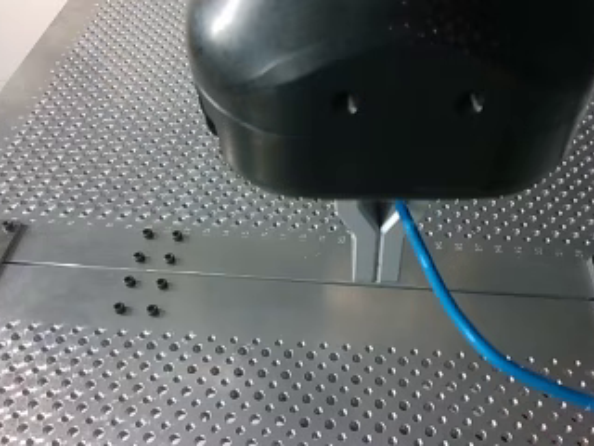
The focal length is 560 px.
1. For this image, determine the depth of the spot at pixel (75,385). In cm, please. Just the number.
47.8
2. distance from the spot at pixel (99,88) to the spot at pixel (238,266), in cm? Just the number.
35.9
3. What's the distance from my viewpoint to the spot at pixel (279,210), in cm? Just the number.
60.6
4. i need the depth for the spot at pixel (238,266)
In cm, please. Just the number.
55.6
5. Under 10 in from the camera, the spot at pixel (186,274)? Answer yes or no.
No.
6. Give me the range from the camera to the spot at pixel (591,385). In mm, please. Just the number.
459
